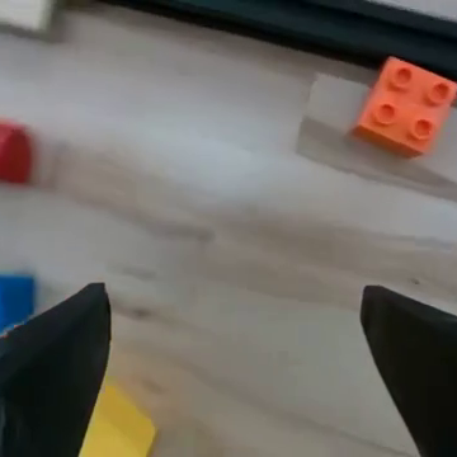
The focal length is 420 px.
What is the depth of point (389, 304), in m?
0.097
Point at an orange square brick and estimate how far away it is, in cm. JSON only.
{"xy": [408, 103], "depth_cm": 17.4}
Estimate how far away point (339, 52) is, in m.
0.192
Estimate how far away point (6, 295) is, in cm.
19.0
